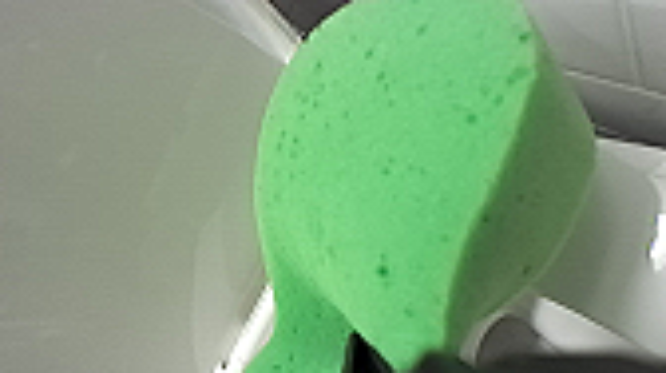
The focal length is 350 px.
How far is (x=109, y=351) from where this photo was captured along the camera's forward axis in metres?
0.24
